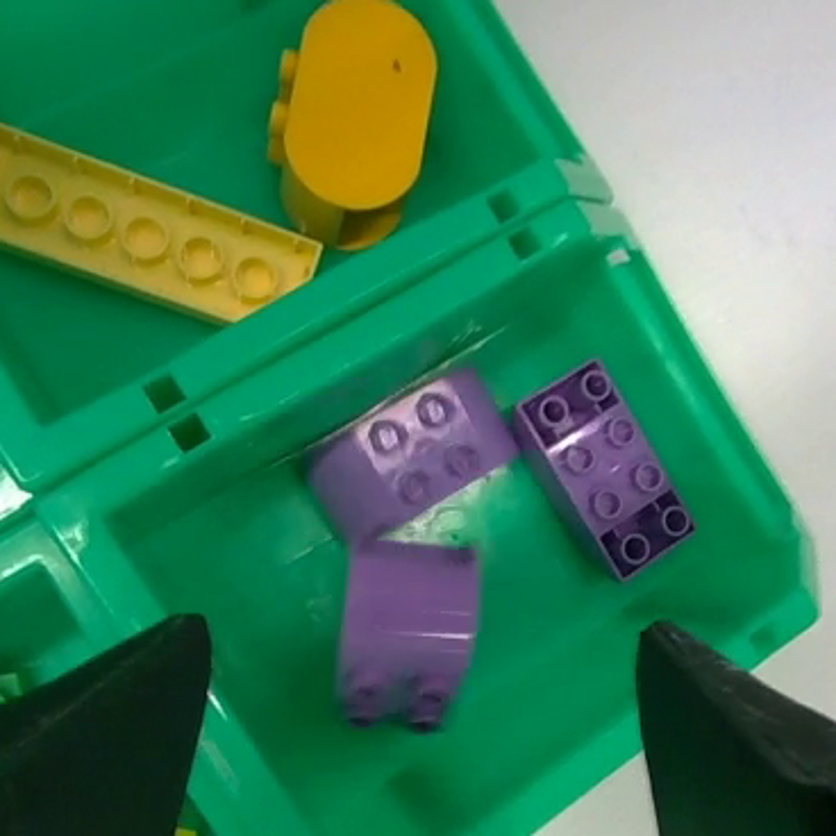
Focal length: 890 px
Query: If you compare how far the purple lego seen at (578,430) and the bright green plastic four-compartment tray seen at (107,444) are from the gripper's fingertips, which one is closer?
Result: bright green plastic four-compartment tray
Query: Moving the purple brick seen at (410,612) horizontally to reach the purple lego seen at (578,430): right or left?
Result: right
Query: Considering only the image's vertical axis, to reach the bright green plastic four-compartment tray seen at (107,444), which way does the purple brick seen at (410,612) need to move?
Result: up
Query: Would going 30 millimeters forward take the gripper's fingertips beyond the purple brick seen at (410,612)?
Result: No
